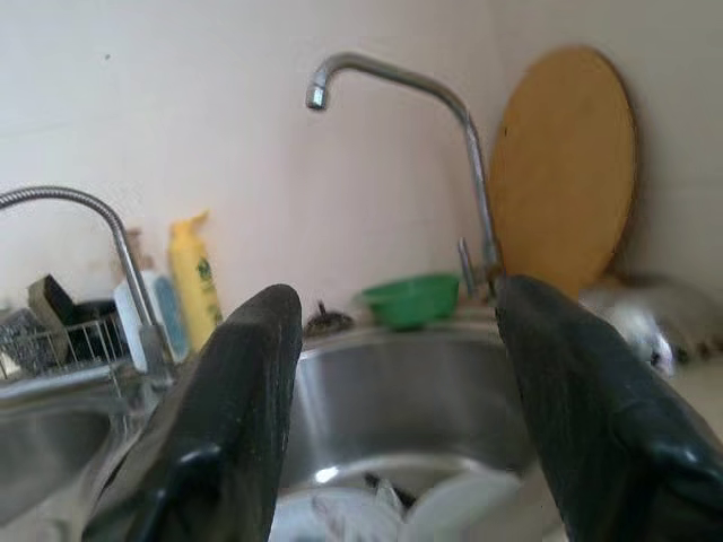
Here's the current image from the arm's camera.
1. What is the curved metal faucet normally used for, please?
Supplying running water
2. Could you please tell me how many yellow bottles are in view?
There is one yellow bottle.
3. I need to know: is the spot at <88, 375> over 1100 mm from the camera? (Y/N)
N
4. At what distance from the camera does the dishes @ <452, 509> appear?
Approximately 382 mm.
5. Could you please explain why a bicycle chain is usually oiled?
Oil reduces friction and helps protect the chain from wear and rust.
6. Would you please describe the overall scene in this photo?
The photo shows a kitchen washing area against a pale wall, with metal basins, curved taps and some pale items lying in the nearer basin. Bottles and a wire rack stand to the left, while a green bowl and a round tan board are towards the right. Two dark gripper fingers reach in from the bottom of the view.
